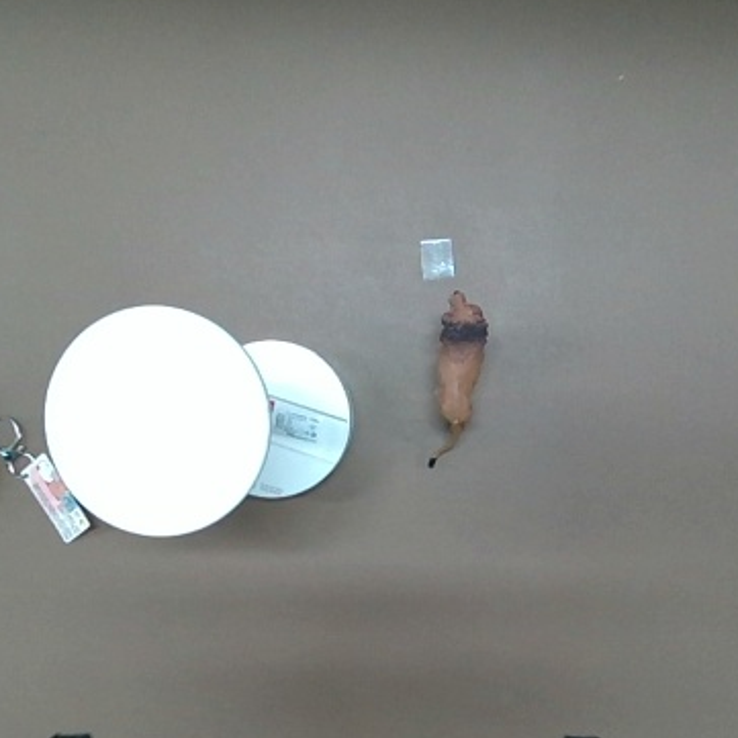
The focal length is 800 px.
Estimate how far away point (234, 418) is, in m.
0.40
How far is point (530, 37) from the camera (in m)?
0.59
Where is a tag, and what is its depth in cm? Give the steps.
Location: (68, 520)
Edges: (31, 462), (80, 535)
Apparent span = √((80 − 31)² + (535 − 462)²) = 88 px
Real span ≈ 7.0 cm
Distance = focal length × real span / apparent span = 800 × 7.0 / 88 = 63.6 cm
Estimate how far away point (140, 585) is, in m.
0.64
